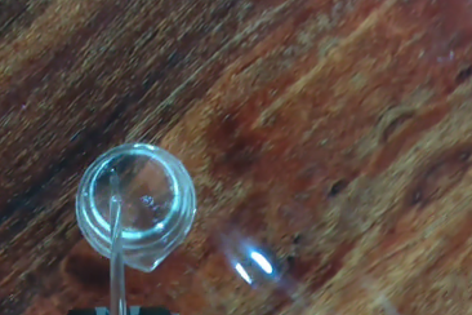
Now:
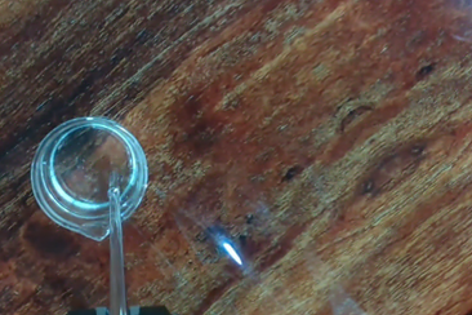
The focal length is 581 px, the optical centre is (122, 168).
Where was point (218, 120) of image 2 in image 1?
[257, 138]
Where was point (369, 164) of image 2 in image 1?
[415, 173]
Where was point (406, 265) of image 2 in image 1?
[462, 276]
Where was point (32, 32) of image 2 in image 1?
[62, 63]
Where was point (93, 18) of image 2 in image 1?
[122, 44]
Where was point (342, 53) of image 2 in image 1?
[379, 61]
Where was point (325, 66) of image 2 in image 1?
[363, 75]
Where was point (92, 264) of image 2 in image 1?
[136, 295]
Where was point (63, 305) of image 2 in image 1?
out of view
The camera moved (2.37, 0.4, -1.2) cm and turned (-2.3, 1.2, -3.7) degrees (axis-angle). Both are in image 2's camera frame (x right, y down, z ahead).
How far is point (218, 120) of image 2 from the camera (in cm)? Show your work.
Match in image 1: (257, 138)
Lens distortion: small
Corrected for the turn = (257, 138) rotated by (2.3, -1.2, 3.7) degrees = (247, 123)
Parallax in x = 247 - 218 = 29 px
Pixels from centre = 247 - 122 = 125 px
Depth = (focal length · move right - pixels from centre · move ahead) / parallax = (581 · 2.37 - 125 · (-1.2)) / 29 = (1376.97 - (-150)) / 29 = 1526.97 / 29 = 52.7 cm
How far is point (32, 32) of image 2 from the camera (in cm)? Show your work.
Match in image 1: (62, 63)
Lens distortion: small
Corrected for the turn = (62, 63) rotated by (2.3, -1.2, 3.7) degrees = (57, 34)
Parallax in x = 57 - 32 = 25 px
Pixels from centre = 57 - 122 = -65 px
Depth = (focal length · move right - pixels from centre · move ahead) / parallax = (581 · 2.37 - (-65) · (-1.2)) / 25 = (1376.97 - 78) / 25 = 1298.97 / 25 = 52.0 cm
